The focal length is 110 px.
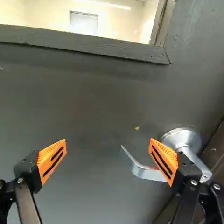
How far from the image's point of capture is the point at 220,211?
0.081 metres

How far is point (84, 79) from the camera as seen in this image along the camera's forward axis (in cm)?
16.8

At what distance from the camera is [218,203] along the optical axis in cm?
8.6

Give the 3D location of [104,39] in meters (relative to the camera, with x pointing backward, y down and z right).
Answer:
(-0.150, -0.095, -0.011)

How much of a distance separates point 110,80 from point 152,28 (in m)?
0.089

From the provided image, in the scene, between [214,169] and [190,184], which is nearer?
[190,184]

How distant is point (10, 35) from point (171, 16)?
0.676 ft

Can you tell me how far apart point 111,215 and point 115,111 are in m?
0.331

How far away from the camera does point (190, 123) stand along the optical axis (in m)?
0.208

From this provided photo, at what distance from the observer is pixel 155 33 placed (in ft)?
0.538

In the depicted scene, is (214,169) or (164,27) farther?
(214,169)

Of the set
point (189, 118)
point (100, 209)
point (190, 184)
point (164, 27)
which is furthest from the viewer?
point (100, 209)

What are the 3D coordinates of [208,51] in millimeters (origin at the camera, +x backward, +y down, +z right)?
(-166, -84, 135)

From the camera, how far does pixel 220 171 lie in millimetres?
202

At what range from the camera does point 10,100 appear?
169 mm

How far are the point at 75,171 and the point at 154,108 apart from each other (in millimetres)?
210

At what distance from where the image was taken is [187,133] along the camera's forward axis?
213 millimetres

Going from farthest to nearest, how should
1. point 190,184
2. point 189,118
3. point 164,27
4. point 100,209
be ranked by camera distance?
point 100,209 → point 189,118 → point 164,27 → point 190,184

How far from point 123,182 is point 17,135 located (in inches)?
9.70

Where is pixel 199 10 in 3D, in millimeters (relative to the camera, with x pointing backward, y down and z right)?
(-147, -127, 109)

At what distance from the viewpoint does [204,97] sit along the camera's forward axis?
0.192m

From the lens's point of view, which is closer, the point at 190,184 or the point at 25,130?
the point at 190,184

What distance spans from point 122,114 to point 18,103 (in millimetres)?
172
